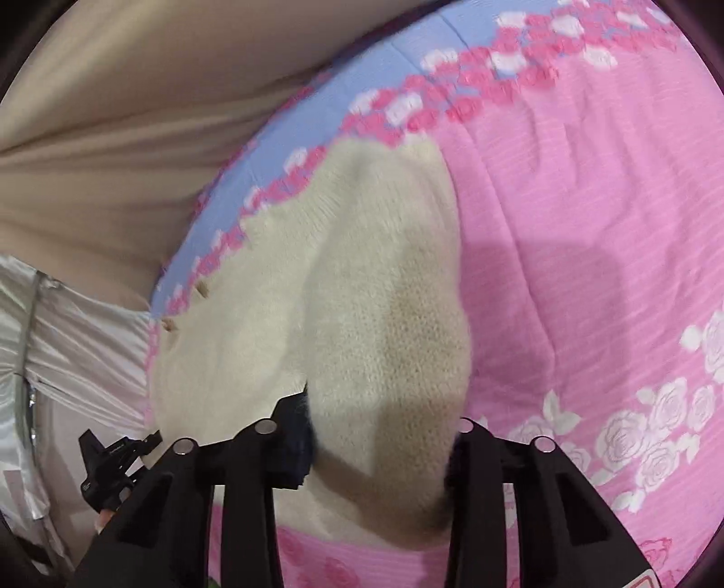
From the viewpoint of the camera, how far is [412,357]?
0.257ft

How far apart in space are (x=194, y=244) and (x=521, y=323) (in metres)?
0.577

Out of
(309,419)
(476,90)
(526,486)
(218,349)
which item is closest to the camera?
(526,486)

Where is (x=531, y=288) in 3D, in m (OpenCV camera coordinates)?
(0.084, -0.008, 0.120)

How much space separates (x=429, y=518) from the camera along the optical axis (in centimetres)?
6.6

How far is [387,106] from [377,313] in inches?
8.64

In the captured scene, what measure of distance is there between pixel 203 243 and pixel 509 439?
1.718ft

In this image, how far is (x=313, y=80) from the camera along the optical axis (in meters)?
0.377

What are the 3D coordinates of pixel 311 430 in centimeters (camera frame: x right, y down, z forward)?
(-1.6, 4.0, 8.2)

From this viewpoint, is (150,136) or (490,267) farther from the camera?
(150,136)

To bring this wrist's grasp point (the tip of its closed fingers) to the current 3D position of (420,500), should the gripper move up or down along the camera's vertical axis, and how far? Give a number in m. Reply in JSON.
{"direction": "down", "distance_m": 0.020}

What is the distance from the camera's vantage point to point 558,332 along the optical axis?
0.351ft

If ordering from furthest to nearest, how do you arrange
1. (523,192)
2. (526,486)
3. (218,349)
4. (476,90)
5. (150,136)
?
(150,136) → (218,349) → (476,90) → (523,192) → (526,486)

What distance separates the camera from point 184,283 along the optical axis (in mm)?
481

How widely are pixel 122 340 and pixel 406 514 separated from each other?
3.206 feet

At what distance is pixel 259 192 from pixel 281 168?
4.7cm

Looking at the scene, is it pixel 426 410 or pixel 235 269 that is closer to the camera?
pixel 426 410

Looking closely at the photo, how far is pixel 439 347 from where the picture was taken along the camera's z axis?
80mm

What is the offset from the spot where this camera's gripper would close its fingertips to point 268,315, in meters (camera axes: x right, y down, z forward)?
(-0.085, -0.026, 0.114)

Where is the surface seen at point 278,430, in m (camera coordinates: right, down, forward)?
(-0.025, 0.037, 0.075)

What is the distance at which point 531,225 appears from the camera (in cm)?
11.9

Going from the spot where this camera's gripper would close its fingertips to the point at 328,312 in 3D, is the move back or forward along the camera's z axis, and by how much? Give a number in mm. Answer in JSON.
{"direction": "back", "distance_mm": 33}

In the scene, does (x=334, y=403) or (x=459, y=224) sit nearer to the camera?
(x=334, y=403)

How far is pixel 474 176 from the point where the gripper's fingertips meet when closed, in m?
0.130

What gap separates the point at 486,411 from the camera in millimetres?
120

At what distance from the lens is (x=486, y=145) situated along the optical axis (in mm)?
140
